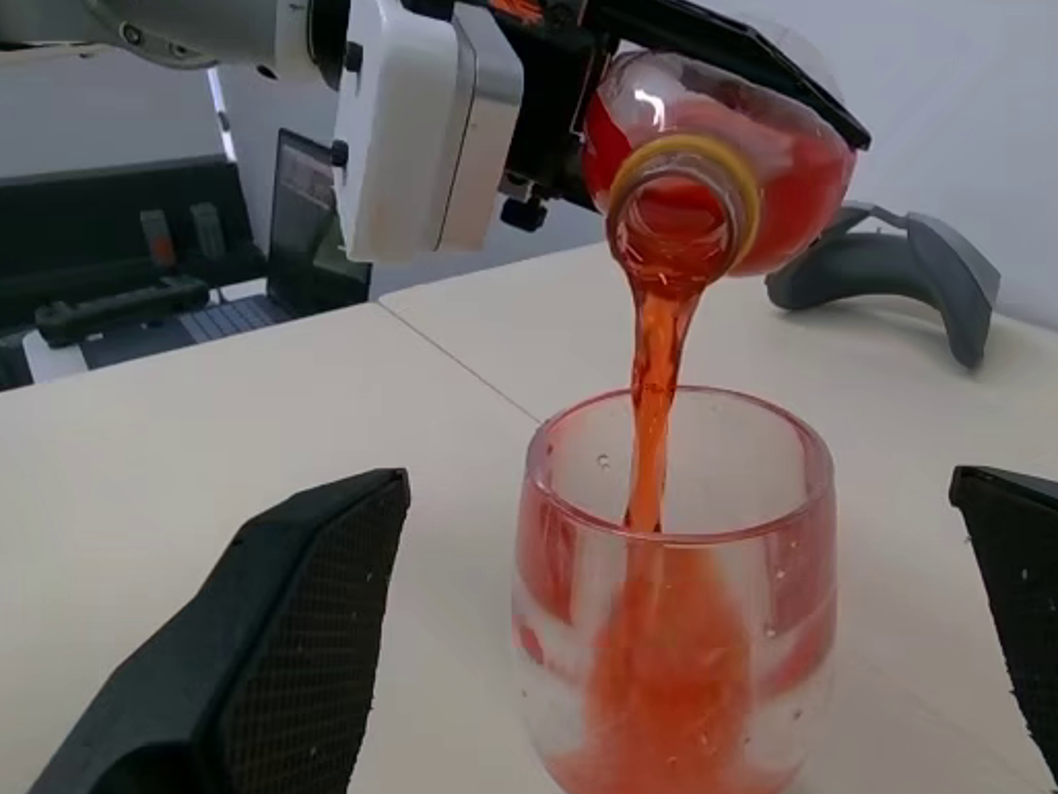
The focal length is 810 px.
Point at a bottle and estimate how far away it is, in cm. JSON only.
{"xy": [714, 174], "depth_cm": 16.7}
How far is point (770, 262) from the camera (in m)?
0.192
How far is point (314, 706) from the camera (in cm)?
7.1
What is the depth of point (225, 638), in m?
0.062
